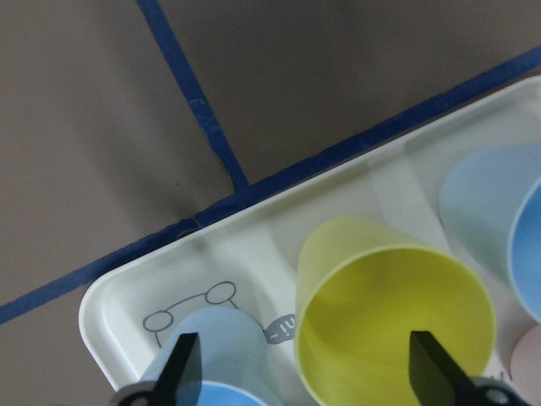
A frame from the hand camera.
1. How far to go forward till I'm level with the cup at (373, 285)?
2.4 inches.
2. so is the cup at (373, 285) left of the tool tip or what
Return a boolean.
False
